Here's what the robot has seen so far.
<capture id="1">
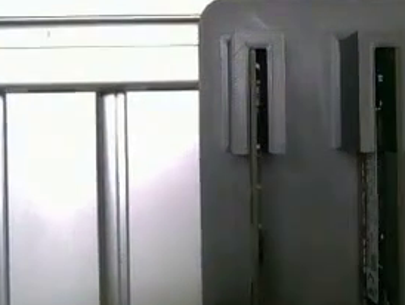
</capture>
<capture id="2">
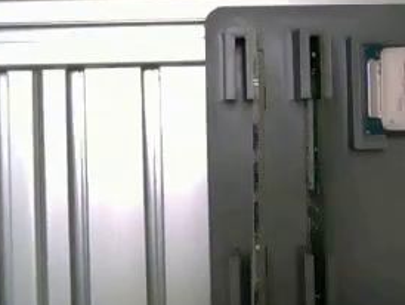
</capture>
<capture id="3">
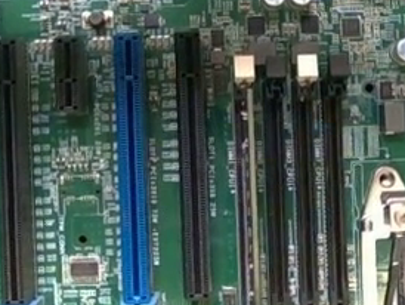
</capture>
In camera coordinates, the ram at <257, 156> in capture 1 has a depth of 7.1 inches.
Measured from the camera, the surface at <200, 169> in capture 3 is 7.7 inches away.
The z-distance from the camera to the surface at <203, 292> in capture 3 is 7.8 inches.
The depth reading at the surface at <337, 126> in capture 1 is 7.3 inches.
